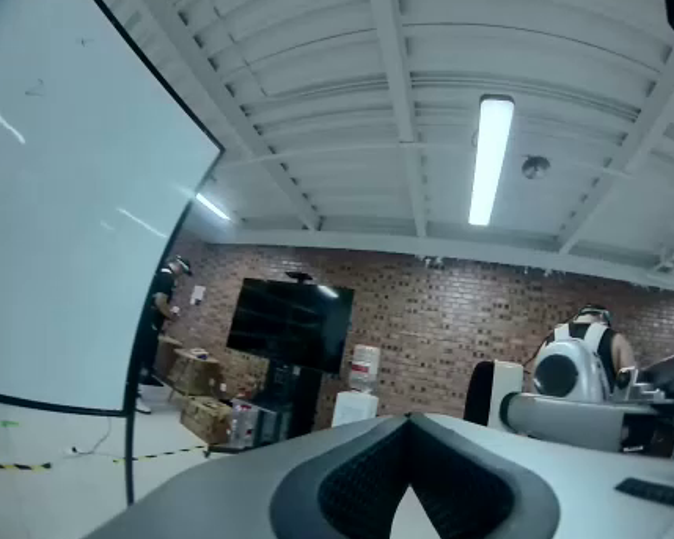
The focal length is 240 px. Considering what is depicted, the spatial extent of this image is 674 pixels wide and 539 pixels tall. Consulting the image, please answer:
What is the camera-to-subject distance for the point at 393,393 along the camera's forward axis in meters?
1.77

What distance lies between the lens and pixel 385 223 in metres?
2.71

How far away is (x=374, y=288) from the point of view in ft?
7.58

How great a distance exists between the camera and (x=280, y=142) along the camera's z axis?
6.870 ft

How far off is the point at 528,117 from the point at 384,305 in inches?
74.76

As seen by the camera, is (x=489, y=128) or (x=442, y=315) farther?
(x=442, y=315)

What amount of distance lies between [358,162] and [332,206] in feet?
2.51

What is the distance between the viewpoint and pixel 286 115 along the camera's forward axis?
1.82 meters

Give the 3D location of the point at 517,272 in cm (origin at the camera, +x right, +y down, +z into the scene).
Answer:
(177.4, -1.8, 191.9)

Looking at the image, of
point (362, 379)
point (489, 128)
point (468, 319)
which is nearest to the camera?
point (489, 128)

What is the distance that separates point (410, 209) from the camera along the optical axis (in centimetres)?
240.9

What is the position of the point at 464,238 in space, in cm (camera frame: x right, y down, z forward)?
(132.8, -37.2, 228.7)

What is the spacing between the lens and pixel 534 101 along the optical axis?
3.217 feet

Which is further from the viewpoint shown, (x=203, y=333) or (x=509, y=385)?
(x=203, y=333)

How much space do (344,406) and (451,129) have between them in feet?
6.82

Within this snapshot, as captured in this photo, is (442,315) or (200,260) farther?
(200,260)

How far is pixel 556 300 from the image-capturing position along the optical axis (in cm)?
163.4

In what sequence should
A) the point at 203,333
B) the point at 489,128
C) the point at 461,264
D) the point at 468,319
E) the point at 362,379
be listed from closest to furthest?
the point at 489,128 → the point at 362,379 → the point at 468,319 → the point at 461,264 → the point at 203,333

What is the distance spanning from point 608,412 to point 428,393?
1.98 metres

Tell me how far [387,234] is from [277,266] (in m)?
1.28

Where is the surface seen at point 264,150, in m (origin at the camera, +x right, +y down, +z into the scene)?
(-0.678, -1.070, 2.127)

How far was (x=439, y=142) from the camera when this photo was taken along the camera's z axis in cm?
160.2

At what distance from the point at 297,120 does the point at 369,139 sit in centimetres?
59.4
